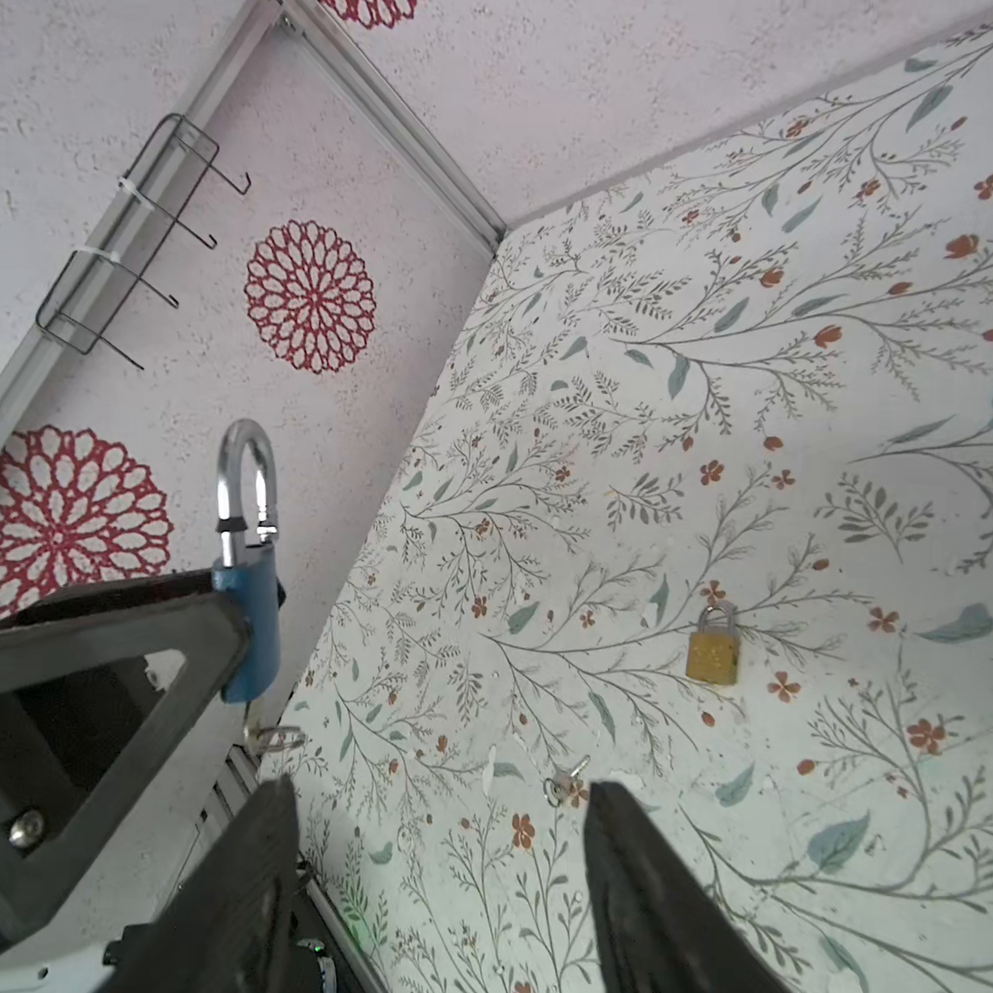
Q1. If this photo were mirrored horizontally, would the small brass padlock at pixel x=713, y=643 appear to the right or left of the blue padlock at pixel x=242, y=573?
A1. Left

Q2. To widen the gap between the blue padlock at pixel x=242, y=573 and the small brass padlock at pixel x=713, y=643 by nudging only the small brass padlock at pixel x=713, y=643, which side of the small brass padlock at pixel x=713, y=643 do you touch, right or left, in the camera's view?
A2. Left

